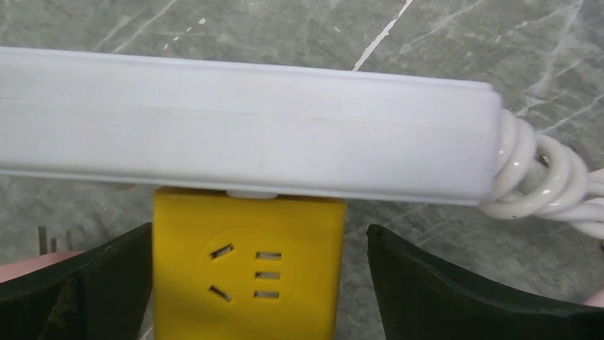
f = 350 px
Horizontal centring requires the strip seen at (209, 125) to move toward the right.
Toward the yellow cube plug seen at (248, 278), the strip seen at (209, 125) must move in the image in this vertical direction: down.
